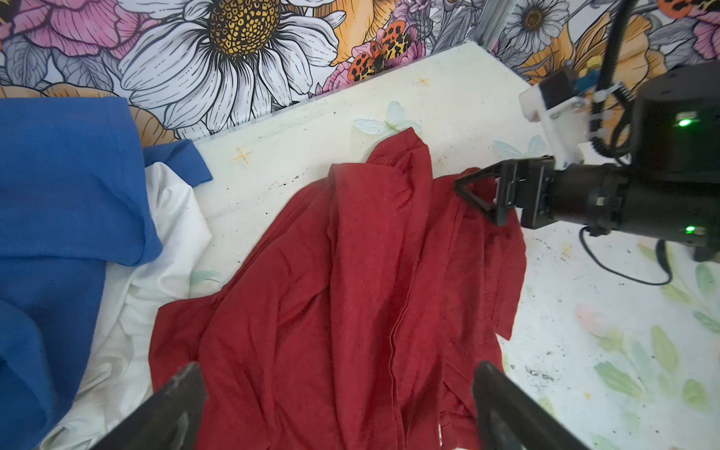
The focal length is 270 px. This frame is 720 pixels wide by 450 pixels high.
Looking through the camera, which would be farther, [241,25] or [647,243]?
[647,243]

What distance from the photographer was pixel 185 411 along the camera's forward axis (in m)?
0.080

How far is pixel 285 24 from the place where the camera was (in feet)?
1.269

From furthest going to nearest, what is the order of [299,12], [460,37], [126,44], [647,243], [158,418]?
[460,37]
[647,243]
[299,12]
[126,44]
[158,418]

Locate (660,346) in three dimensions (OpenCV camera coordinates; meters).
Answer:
(0.368, 0.140, 0.368)

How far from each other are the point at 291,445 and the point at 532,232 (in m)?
0.404

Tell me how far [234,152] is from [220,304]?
221mm

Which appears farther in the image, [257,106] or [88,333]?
[257,106]

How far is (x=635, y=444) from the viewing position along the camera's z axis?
0.312 m

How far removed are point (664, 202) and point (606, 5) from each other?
48.7 centimetres

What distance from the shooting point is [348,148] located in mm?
445

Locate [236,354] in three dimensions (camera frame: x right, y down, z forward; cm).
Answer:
(-12.9, 12.5, 27.7)

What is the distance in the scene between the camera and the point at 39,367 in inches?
6.94

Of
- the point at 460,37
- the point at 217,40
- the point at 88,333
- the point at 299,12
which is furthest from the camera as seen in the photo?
the point at 460,37

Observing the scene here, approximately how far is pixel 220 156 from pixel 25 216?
0.224 m

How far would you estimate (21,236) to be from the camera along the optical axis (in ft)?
0.654

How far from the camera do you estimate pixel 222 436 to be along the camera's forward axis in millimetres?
237

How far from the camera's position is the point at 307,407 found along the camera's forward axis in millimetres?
279

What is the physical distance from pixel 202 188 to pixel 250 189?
0.216 ft

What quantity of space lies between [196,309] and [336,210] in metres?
0.190

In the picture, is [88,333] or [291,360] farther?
[291,360]

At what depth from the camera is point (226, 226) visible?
1.163 ft

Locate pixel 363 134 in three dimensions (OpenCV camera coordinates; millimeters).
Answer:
(3, -143, 463)
